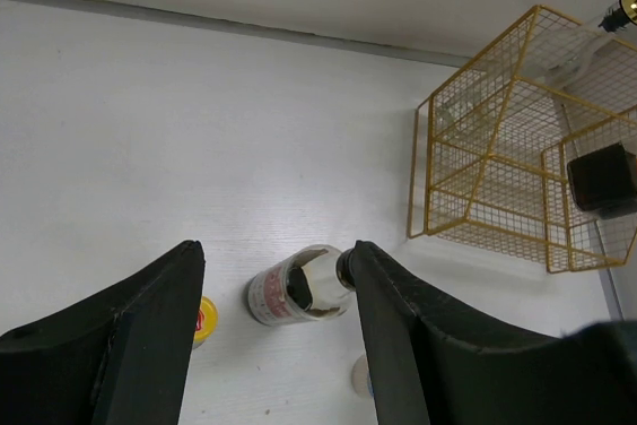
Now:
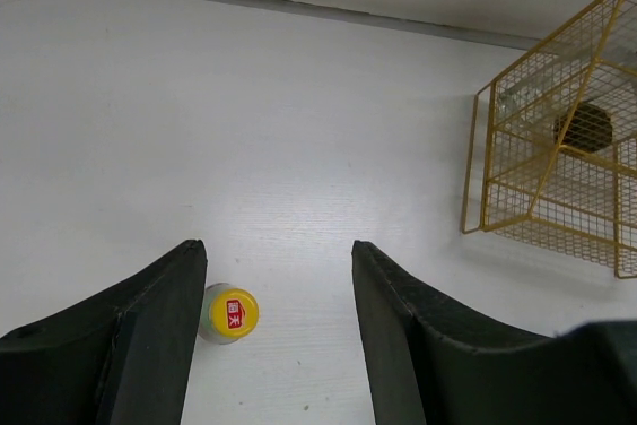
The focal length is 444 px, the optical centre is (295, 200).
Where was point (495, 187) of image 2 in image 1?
[436, 193]
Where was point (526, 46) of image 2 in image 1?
[458, 64]
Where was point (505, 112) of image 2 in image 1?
[442, 124]
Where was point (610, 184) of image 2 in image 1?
[537, 188]
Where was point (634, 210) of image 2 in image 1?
[559, 210]
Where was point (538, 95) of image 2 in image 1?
[470, 108]
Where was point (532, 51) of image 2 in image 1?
[463, 69]
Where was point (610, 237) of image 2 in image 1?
[540, 236]
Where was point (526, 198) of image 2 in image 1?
[464, 203]
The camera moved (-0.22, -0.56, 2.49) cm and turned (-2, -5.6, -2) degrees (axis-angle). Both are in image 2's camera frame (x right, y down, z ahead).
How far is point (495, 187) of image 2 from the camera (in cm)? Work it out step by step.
Match in image 1: (436, 193)
Lens distortion: small
With the camera's turn undone = (436, 193) rotated by (2, 5.6, 2) degrees = (486, 183)
Parallax in x = 486 - 495 = -9 px, too small to triangulate
Depth ≈ 59.8 cm
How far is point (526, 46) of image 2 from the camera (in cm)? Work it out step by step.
Match in image 1: (458, 64)
Lens distortion: small
With the camera's turn undone = (458, 64) rotated by (2, 5.6, 2) degrees = (517, 47)
Parallax in x = 517 - 526 = -9 px, too small to triangulate
Depth ≈ 68.9 cm
